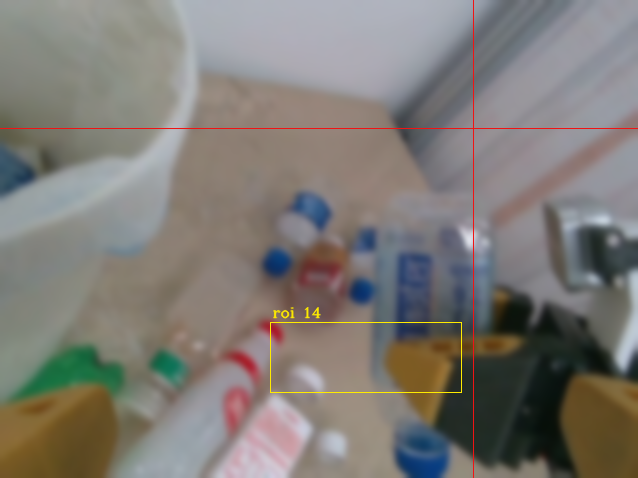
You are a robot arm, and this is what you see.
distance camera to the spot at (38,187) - 14.6 cm
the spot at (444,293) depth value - 21.9 cm
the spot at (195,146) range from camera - 59.6 cm
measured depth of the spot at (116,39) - 26.8 cm
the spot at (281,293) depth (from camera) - 54.2 cm
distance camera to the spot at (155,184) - 18.1 cm
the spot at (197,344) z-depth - 39.8 cm
